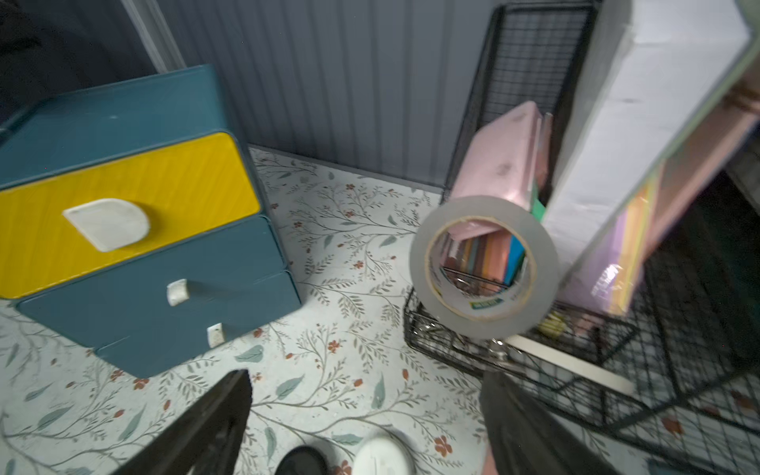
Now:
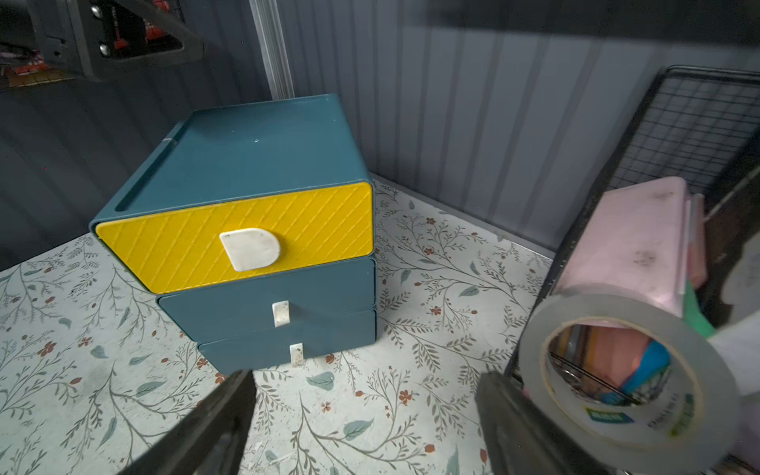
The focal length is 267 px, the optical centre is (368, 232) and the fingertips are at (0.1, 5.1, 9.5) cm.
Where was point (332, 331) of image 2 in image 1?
[249, 304]
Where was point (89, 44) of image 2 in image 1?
out of view
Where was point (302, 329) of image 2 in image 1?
[214, 308]
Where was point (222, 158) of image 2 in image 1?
[66, 136]
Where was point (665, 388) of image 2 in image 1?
[523, 267]
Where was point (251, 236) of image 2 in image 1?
[106, 208]
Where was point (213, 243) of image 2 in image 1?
[63, 225]
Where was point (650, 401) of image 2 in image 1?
[516, 282]
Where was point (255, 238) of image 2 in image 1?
[112, 210]
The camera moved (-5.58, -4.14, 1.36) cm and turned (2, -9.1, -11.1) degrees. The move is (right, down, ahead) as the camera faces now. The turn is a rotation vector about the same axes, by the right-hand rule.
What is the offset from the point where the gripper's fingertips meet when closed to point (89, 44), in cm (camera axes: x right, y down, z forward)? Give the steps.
Same point in image 1: out of view, so can't triangulate
Depth by eye ≈ 17.9 cm
Right of the camera ≈ -18.8 cm
Down from the camera ≈ -11.9 cm
Offset = (right, down, depth) - fingertips = (-18.8, -11.9, 17.9) - (0.1, 5.1, 9.5) = (-18.9, -17.0, 8.4) cm
Would the fingertips close on that exact spot? no
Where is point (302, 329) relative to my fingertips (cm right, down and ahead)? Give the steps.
Same point in image 1: (214, 308)
Lens distortion: small
Without the rotation = (214, 308) rotated by (-2, 9.1, 11.1) degrees = (254, 287)
Disparity in x = 254 - 302 = -48 px
Pixels from centre = 254 - 368 = -114 px
Depth = (focal length * move right - pixels from centre * move ahead) / disparity = (267 * (-5.58) - (-114) * 1.36) / (-48) = (-1489.86 - (-155.04)) / (-48) = -1334.82 / (-48) = 27.8 cm
Right of the camera ≈ -6.9 cm
Down from the camera ≈ 9.4 cm
Offset = (right, down, depth) - fingertips = (-6.9, 9.4, 27.8) - (0.1, 5.1, 9.5) = (-7.0, 4.3, 18.3) cm
Would the fingertips close on that exact spot? no
